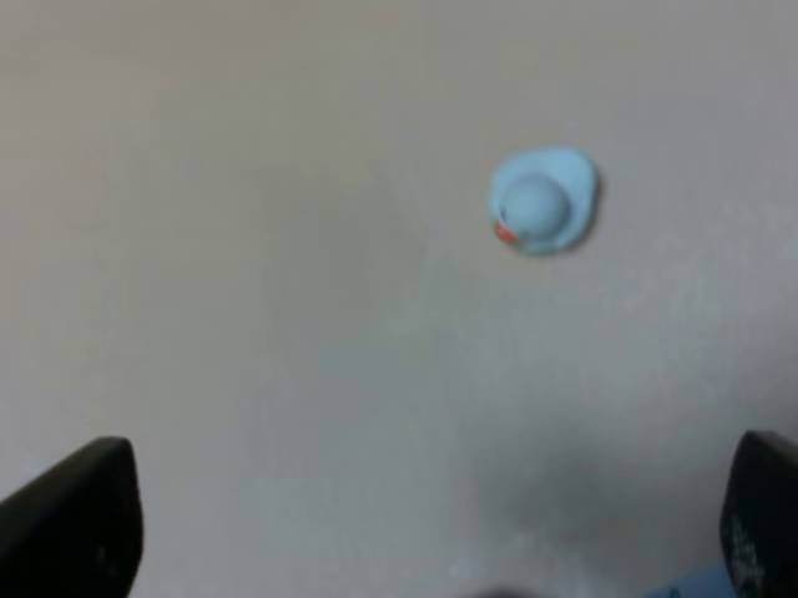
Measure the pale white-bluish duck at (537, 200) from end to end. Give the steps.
Real span ≈ 4.4 cm
Endpoints: (489, 200), (595, 200)
Span in pixels = 595 - 489 = 106 px
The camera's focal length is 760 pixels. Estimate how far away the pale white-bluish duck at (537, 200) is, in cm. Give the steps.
Depth = focal length · real span / span in pixels = 760 · 4.4 / 106 = 31.5 cm
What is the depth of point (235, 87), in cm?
34.3
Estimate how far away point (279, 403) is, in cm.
31.9
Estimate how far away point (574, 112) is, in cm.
33.5
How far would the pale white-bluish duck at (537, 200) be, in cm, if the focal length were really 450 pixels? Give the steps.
Depth = focal length · real span / span in pixels = 450 · 4.4 / 106 = 18.7 cm
